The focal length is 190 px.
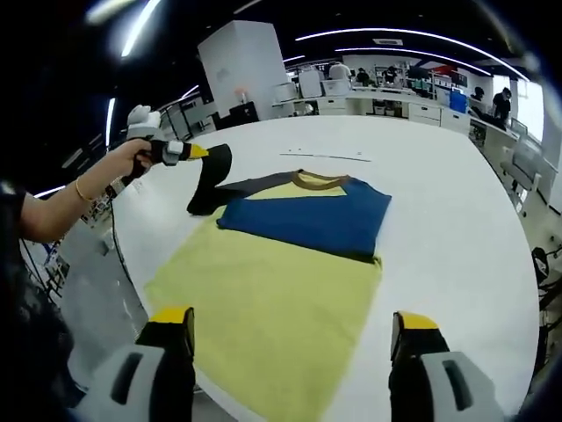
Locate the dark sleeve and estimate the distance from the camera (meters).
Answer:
[211, 180], 0.385 meters

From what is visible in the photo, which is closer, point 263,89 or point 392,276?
point 392,276

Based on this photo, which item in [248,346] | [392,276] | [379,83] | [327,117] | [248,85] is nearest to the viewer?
[248,346]

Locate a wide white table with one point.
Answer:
(457,219)

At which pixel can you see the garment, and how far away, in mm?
(282,290), 235 mm

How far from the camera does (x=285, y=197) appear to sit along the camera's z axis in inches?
15.19

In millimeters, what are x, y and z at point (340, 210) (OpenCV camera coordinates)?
(89, -27, 318)

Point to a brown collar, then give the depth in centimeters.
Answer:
[318, 181], 40.2 centimeters

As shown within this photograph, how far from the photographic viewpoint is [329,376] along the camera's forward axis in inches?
5.59

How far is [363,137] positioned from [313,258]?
1.778 feet

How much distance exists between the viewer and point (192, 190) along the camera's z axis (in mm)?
557

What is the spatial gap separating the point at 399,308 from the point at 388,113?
492.3 centimetres

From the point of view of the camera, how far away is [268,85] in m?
2.28

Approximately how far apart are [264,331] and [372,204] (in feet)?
0.89

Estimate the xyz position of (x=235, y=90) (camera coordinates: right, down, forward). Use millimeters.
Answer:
(-830, -2087, 2210)

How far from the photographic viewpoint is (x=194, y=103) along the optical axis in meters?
4.45

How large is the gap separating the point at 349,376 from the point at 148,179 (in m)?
1.37

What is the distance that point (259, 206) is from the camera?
1.246 feet

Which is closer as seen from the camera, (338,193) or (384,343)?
(384,343)

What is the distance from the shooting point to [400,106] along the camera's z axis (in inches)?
125.78

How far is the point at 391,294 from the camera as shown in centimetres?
19.3
